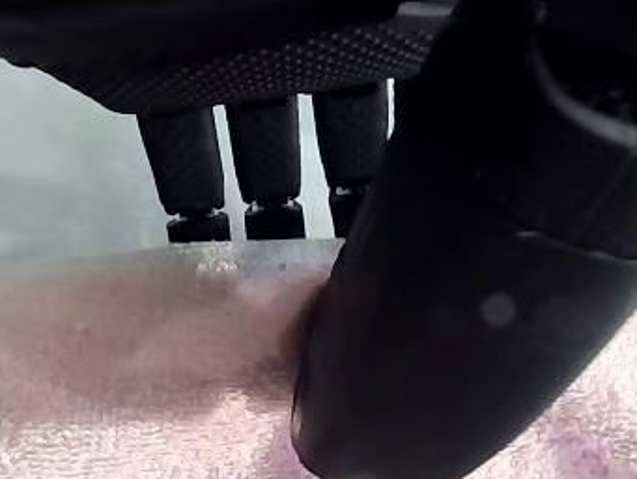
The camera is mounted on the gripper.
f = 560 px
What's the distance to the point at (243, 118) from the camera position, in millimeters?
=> 111 millimeters
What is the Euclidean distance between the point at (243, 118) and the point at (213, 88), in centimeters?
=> 3.0 centimeters
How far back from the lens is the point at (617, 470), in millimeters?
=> 107 millimeters
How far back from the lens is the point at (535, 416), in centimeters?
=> 6.7 centimeters
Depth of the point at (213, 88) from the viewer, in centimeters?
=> 8.1 centimeters
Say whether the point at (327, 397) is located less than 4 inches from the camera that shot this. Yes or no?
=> yes
